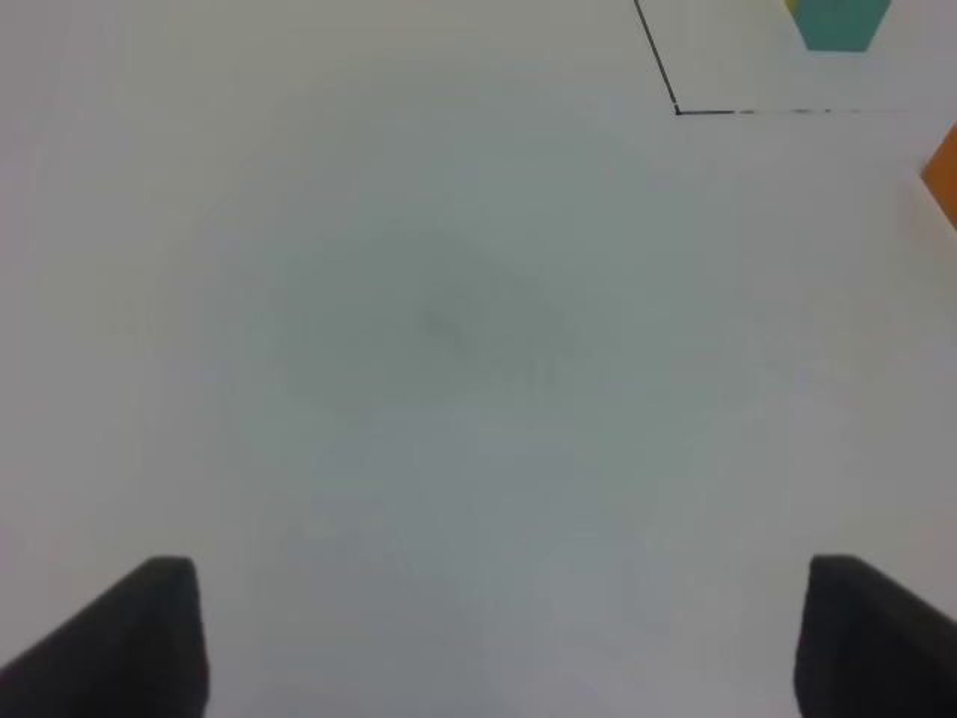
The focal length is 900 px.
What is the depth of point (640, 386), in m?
0.424
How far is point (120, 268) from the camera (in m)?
0.435
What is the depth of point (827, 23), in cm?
57.1
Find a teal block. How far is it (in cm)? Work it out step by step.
Pixel: (839, 26)
Edge pixels: (797, 26), (878, 26)
Span in pixels = 878 - 797 = 81 px
Real span: about 4.9 cm
Depth = focal length * real span / span in pixels = 900 * 4.9 / 81 = 54.4 cm
